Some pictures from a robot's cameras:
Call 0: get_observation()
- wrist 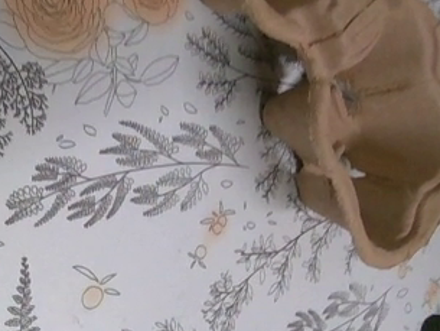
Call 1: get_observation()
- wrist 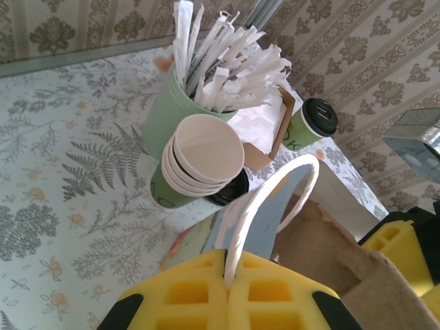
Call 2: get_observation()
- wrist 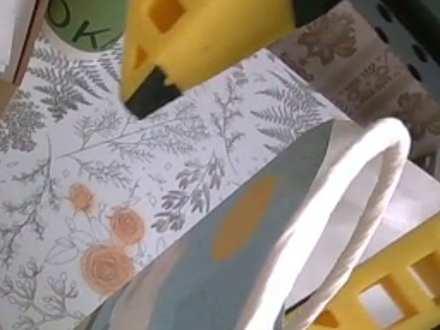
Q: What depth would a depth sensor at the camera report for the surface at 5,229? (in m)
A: 0.423 m
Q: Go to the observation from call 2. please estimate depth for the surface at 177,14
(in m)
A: 0.182 m
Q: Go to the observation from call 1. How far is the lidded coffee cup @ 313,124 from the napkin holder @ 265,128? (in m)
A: 0.094 m
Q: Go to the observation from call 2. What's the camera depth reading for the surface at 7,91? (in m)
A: 0.417 m
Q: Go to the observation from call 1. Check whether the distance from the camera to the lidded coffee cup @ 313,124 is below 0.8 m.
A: yes
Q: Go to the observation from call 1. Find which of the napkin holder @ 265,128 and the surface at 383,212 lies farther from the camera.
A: the surface at 383,212
